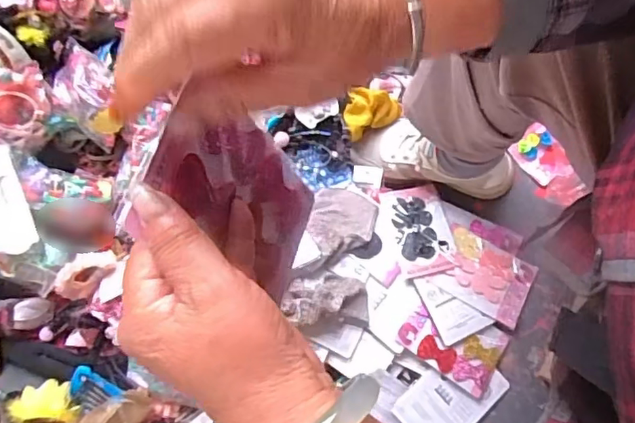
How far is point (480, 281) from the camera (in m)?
0.74
